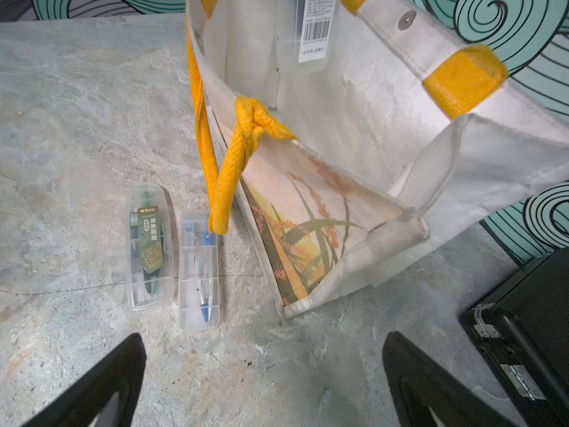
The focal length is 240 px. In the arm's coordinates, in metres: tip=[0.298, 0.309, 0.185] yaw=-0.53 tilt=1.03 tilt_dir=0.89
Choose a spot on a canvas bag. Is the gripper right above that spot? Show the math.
Canvas bag: at (389, 165)
Spot straight below the gripper: (217, 360)
Gap right in the picture ~ 0.127 m
Gap up in the picture ~ 0.142 m
Picture right, in the arm's axes = (cos(yaw), sin(yaw)) = (cos(-0.53), sin(-0.53)) = (0.863, -0.506)
Picture up, in the arm's axes = (-sin(yaw), cos(yaw)) = (0.506, 0.863)
Move = gap right * picture right + gap up * picture up = 0.127 * (0.863, -0.506) + 0.142 * (0.506, 0.863) = (0.181, 0.058) m
New position = tip + move = (0.298, 0.309) + (0.181, 0.058) = (0.479, 0.367) m
Distance to move = sqrt(0.181**2 + 0.058**2) = 0.190 m
Lined up (within 0.02 m)? 0.190 >= 0.02, so no
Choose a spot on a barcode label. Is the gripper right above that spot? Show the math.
Barcode label: at (313, 22)
Spot straight below the gripper: (217, 360)
Gap right in the picture ~ 0.059 m
Gap up in the picture ~ 0.297 m
Picture right, in the arm's axes = (cos(yaw), sin(yaw)) = (cos(-0.53), sin(-0.53)) = (0.863, -0.506)
Picture up, in the arm's axes = (-sin(yaw), cos(yaw)) = (0.506, 0.863)
Move = gap right * picture right + gap up * picture up = 0.059 * (0.863, -0.506) + 0.297 * (0.506, 0.863) = (0.201, 0.226) m
New position = tip + move = (0.298, 0.309) + (0.201, 0.226) = (0.499, 0.535) m
Distance to move = sqrt(0.201**2 + 0.226**2) = 0.302 m
Lined up (within 0.02 m)? 0.302 >= 0.02, so no
